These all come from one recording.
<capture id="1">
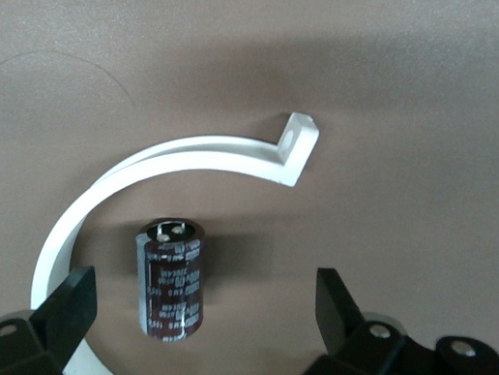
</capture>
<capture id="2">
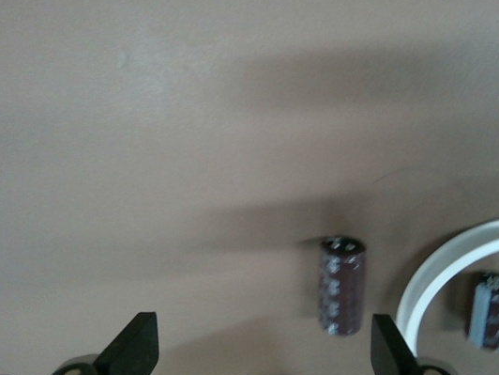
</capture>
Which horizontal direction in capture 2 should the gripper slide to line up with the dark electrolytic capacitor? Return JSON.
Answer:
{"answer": "right"}
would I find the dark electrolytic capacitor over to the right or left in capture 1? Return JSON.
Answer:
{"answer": "left"}
